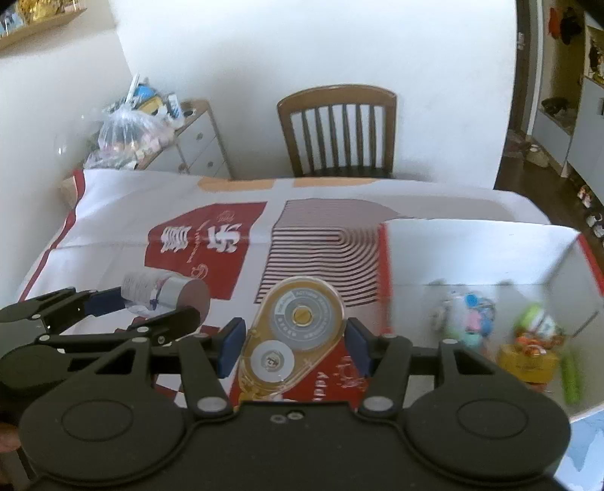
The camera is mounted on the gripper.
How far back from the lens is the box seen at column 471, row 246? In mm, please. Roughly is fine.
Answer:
Approximately 277 mm
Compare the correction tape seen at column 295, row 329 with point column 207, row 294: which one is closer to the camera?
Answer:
The correction tape seen at column 295, row 329
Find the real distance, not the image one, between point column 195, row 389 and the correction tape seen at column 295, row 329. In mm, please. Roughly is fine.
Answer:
Approximately 79 mm
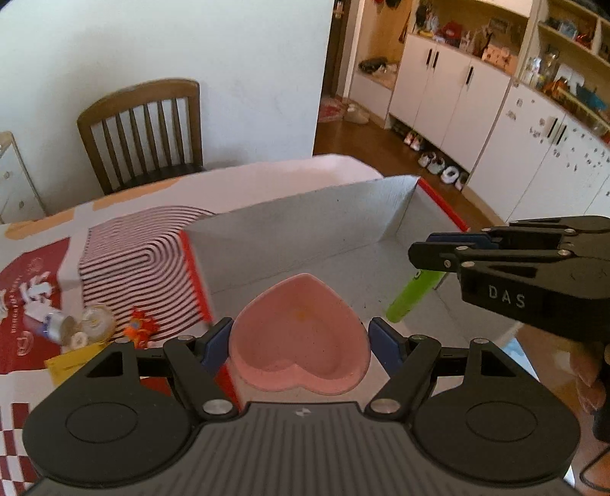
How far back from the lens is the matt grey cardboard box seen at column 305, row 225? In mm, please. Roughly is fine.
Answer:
Approximately 302 mm
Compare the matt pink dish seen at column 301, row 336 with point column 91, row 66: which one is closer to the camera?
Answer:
The matt pink dish seen at column 301, row 336
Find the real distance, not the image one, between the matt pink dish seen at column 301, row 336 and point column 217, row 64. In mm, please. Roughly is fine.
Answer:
Approximately 1041 mm
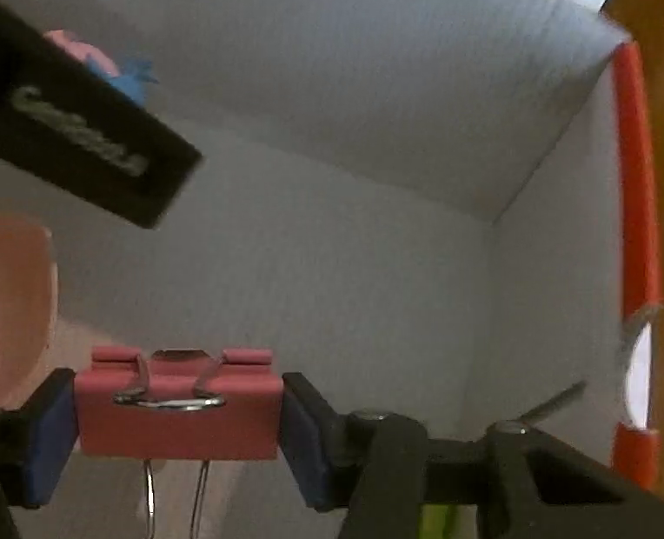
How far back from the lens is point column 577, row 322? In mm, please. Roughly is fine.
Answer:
Approximately 164 mm
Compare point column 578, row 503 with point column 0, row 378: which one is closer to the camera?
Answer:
Point column 578, row 503
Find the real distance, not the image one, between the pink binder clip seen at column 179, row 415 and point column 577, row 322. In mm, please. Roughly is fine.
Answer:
Approximately 105 mm
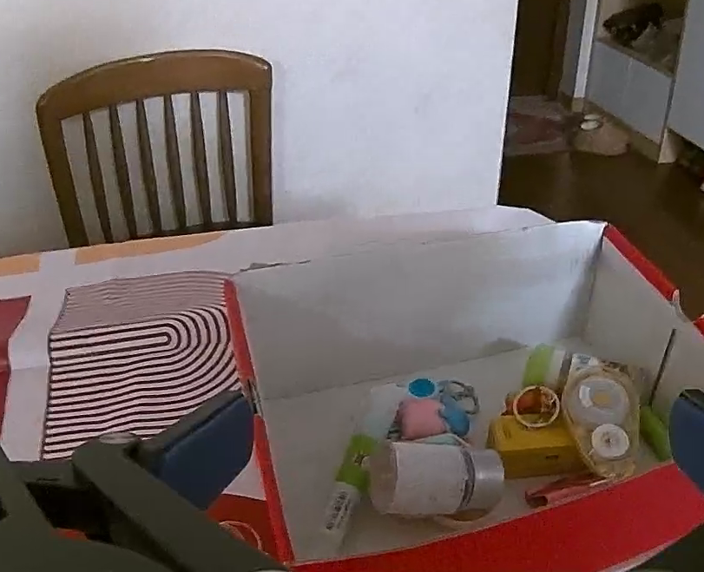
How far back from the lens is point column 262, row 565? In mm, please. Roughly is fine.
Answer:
Approximately 69 mm
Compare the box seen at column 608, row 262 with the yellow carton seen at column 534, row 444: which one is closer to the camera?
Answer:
The yellow carton
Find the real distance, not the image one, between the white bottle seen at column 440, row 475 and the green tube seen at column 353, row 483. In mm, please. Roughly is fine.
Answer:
Approximately 61 mm
